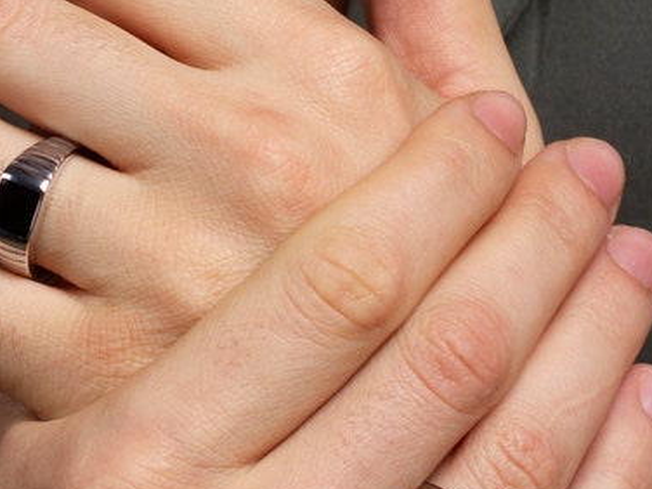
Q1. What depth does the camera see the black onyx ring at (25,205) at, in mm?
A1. 333

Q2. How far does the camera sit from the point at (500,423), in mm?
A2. 336

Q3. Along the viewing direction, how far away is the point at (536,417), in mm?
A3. 337

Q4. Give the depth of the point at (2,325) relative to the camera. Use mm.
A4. 336

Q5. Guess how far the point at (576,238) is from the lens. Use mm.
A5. 348

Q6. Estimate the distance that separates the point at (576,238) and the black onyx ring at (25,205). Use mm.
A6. 89

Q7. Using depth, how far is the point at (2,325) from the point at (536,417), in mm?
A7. 85

